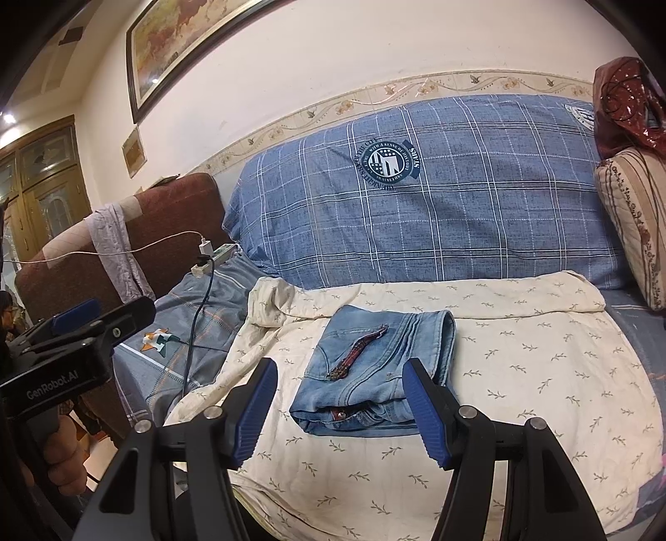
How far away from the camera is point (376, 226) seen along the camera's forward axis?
0.591 meters

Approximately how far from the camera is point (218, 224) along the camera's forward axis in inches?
43.56

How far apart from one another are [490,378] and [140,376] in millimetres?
642

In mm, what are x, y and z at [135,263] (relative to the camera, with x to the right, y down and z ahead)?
(-708, -105, 688)

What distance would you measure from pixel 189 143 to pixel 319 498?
150.2cm

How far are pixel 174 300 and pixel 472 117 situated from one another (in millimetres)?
891

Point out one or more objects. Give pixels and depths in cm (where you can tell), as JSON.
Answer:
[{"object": "denim jeans", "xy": [374, 366], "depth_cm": 32.5}, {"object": "bed", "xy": [624, 491]}]

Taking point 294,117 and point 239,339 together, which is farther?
point 294,117

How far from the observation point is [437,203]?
515 mm

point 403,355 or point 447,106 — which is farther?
point 447,106

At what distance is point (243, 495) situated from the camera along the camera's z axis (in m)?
0.251

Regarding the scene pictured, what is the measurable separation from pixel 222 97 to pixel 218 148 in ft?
0.858

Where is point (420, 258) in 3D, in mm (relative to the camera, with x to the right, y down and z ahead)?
(190, -80, 563)

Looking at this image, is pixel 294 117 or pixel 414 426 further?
pixel 294 117

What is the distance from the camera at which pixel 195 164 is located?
106.6 centimetres

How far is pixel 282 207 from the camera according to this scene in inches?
27.26

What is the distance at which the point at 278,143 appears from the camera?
88.1 centimetres

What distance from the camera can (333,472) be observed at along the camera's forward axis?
10.45 inches
